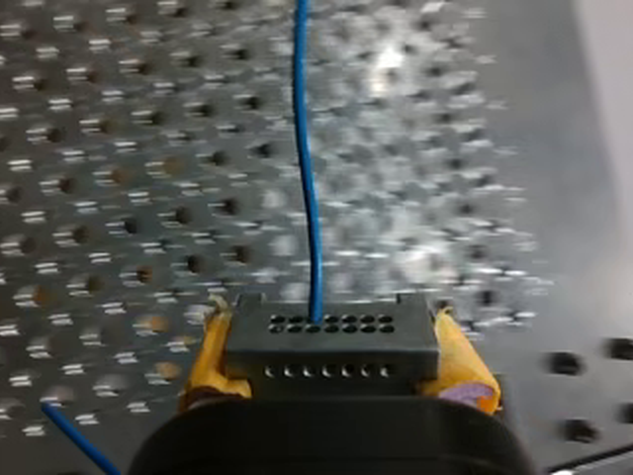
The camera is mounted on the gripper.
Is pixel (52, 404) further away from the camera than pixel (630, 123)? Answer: No
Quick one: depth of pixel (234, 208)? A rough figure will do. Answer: ~241 mm
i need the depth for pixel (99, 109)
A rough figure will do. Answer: ~235 mm
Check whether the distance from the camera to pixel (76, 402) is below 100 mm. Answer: No
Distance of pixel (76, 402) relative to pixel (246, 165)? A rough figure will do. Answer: ~114 mm
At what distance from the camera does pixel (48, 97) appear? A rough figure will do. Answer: ~232 mm
